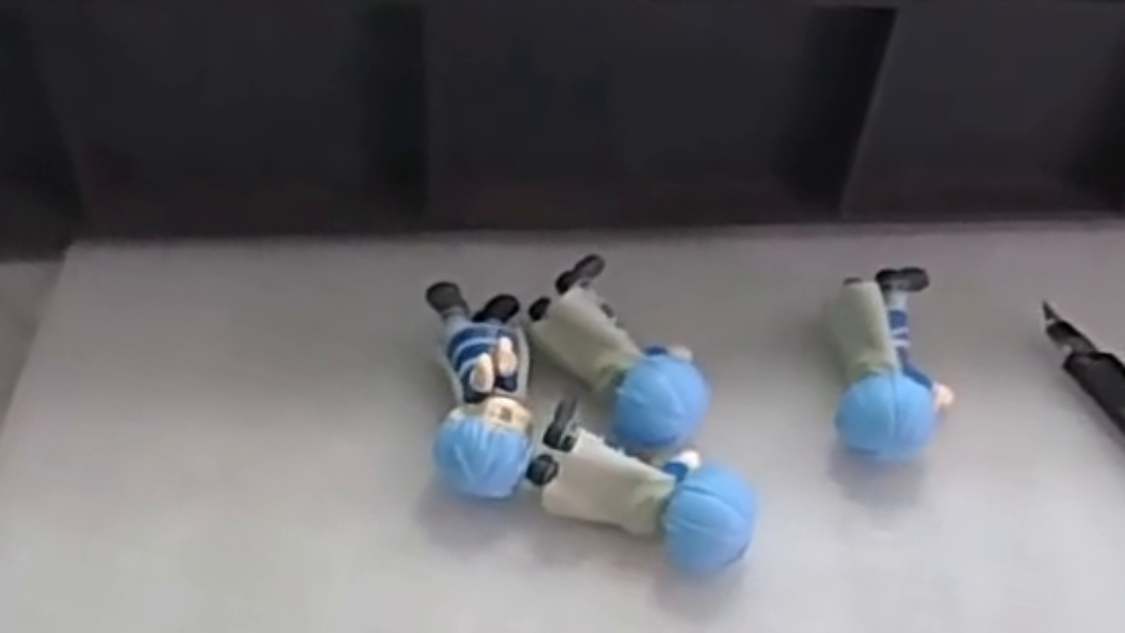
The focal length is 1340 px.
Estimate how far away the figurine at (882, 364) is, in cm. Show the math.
Opposite edges: (888, 267), (895, 462)
Physical size ≈ 6.0 cm
Apparent size = √((895 − 888)² + (462 − 267)²) = 195 px
Depth = focal length × physical size / apparent size = 1340 × 6.0 / 195 = 41.2 cm
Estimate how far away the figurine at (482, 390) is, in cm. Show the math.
Opposite edges: (456, 283), (467, 495)
Physical size ≈ 6.1 cm
Apparent size = √((467 − 456)² + (495 − 283)²) = 212 px
Depth = focal length × physical size / apparent size = 1340 × 6.1 / 212 = 38.6 cm
